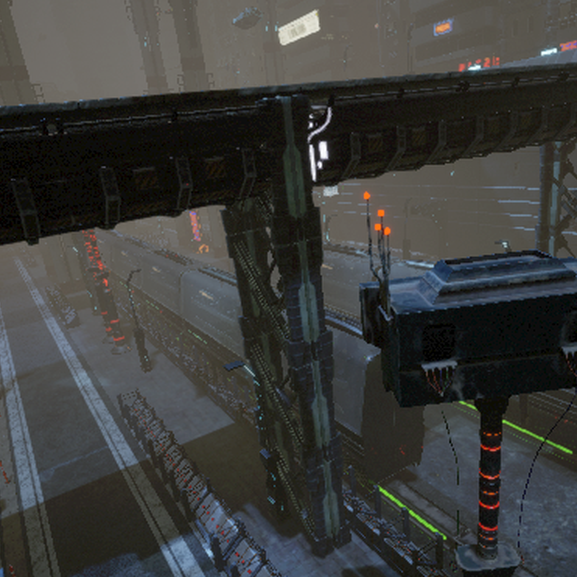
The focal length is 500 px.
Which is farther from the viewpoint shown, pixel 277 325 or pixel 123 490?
pixel 123 490

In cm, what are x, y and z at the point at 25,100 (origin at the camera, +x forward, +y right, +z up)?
(4202, -2171, 1533)

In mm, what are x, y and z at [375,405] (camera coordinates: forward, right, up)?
(15604, 2754, -3753)

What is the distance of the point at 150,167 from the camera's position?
894 cm

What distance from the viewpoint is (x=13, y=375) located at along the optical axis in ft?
95.8

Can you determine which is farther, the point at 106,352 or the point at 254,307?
the point at 106,352

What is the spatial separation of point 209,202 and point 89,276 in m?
30.4

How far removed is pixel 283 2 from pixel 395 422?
72.0 m

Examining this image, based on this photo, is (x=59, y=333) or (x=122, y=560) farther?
(x=59, y=333)

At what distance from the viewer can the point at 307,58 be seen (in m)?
71.5

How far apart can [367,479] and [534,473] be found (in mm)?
6379

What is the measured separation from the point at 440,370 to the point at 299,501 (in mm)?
10088

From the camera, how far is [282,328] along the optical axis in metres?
12.3

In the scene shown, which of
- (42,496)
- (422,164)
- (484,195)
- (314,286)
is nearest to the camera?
(314,286)

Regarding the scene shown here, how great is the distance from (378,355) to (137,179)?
9.29 meters

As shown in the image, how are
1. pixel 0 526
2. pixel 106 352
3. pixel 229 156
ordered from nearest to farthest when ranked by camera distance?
pixel 229 156 → pixel 0 526 → pixel 106 352

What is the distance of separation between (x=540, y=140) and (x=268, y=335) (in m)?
10.2

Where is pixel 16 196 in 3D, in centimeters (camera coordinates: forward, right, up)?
(781, -423, 140)

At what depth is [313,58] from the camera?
70.3 meters

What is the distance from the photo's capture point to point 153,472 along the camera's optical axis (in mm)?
18486

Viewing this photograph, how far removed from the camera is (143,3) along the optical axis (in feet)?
181

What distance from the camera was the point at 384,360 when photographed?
6.71 m

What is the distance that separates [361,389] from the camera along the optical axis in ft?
50.2
